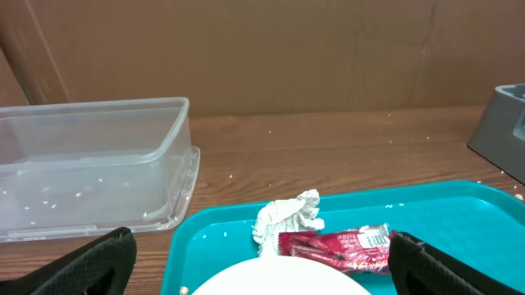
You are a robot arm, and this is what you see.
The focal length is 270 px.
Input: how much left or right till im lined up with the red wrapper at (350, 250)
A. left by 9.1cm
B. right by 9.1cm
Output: B
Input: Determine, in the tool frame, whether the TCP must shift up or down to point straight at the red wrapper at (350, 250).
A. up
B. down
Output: B
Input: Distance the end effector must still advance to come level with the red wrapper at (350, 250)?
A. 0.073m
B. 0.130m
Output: B
